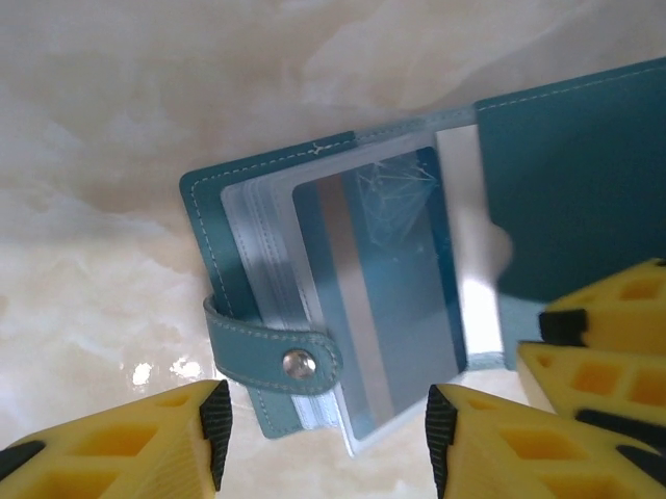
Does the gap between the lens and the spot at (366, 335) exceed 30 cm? no
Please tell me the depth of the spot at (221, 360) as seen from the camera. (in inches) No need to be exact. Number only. 5
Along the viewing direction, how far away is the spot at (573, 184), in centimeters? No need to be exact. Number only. 13
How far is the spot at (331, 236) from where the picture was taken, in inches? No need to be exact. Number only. 5
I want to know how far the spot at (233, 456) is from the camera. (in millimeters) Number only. 160
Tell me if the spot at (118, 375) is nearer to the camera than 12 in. yes
